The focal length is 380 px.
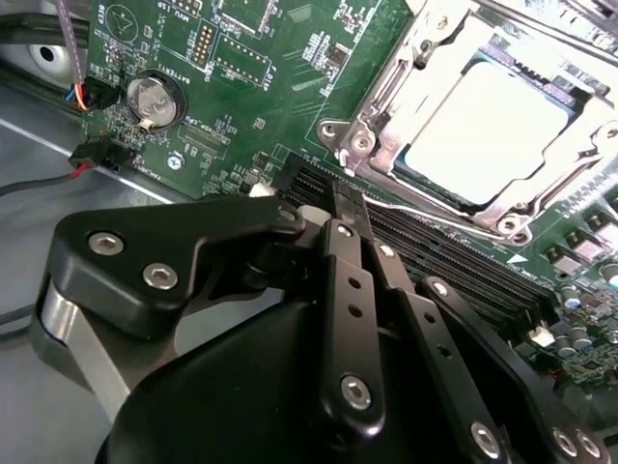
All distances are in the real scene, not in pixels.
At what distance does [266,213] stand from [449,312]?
60 mm

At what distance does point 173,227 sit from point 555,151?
127mm

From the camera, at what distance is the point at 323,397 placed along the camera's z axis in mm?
61

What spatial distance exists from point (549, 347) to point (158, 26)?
23.5 cm

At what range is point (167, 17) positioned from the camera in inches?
5.21

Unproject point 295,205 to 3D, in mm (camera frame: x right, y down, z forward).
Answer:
(-5, -11, 169)

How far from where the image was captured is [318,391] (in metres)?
0.06

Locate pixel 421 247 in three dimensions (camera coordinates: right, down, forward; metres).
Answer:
(0.051, 0.008, 0.171)

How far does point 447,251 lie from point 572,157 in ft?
0.20

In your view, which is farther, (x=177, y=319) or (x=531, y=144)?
(x=531, y=144)

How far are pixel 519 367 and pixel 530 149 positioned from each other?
0.252ft

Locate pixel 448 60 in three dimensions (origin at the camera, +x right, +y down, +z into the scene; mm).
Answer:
(44, -53, 119)

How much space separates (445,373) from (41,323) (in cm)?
8.2

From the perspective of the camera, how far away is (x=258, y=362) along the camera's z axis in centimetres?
7.0

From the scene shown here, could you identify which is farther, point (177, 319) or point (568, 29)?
point (568, 29)

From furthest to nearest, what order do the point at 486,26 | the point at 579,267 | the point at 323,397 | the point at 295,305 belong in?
1. the point at 579,267
2. the point at 486,26
3. the point at 295,305
4. the point at 323,397

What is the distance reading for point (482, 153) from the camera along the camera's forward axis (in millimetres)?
135

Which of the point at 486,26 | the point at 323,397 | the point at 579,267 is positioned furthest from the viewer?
the point at 579,267

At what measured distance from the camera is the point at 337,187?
5.94 inches

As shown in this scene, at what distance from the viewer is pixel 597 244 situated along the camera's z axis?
0.15 metres

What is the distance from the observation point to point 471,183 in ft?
0.47

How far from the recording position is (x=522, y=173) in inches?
5.44

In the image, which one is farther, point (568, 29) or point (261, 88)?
point (261, 88)
